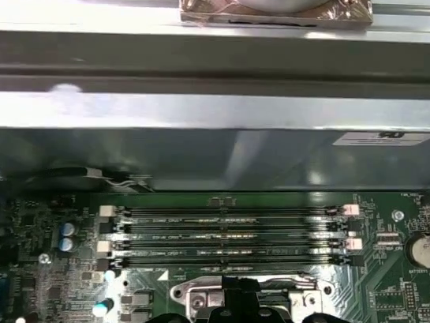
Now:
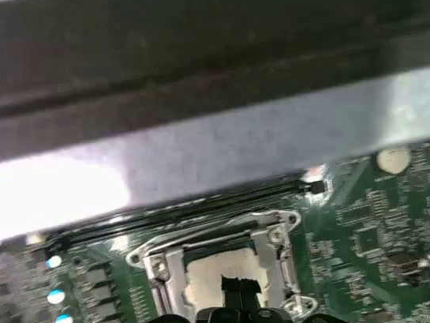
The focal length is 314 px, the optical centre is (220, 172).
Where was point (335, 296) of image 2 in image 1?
out of view
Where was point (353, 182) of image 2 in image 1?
[388, 268]
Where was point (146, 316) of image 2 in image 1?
out of view
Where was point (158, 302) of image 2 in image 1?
out of view
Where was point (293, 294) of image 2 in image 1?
out of view
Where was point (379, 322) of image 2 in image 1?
out of view
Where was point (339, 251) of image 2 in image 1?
out of view
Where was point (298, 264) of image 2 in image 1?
out of view
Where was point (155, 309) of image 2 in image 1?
out of view
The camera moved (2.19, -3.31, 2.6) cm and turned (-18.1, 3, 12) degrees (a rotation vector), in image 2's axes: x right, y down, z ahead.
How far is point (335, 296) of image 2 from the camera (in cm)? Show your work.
Same point in image 1: out of view, so can't triangulate
Depth by eye ~ 19.9 cm
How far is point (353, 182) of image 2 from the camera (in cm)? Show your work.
Same point in image 1: (388, 268)
Lens distortion: small
Corrected for the turn = (388, 268) rotated by (18.1, -3, -12) degrees = (368, 133)
Parallax in y = 133 - 182 = -49 px
Pixels from centre = 133 - 172 = -39 px
Depth = (focal length * move down - pixels from centre * move ahead) / parallax = (314 * (-3.31) - (-39) * 2.6) / (-49) = (-1039.34 - (-101.4)) / (-49) = -937.94 / (-49) = 19.1 cm
